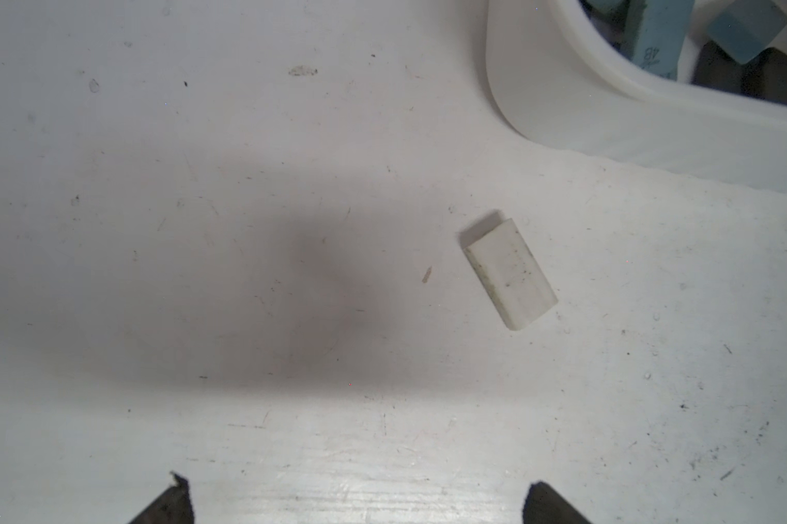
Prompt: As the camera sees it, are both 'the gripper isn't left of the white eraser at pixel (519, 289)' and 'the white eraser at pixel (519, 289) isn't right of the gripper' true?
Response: no

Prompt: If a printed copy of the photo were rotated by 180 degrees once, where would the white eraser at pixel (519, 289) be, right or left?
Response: left

